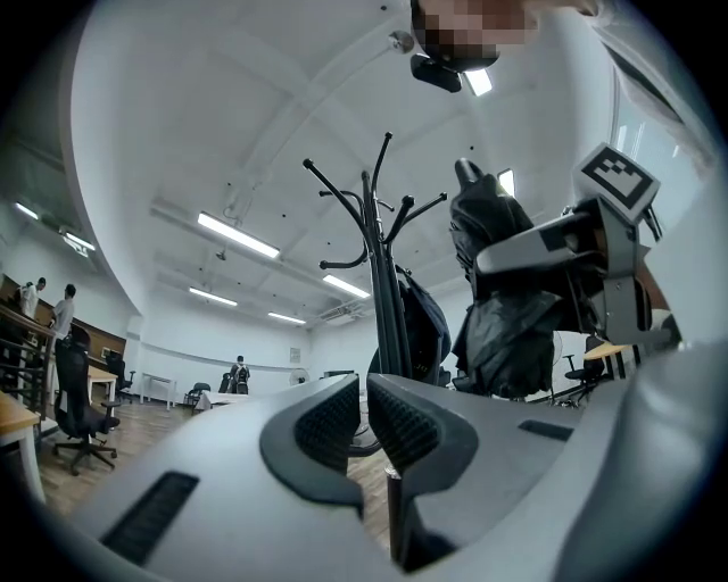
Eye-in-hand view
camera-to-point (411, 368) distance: 0.25 metres
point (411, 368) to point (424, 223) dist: 3.75 metres
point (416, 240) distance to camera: 3.83 metres
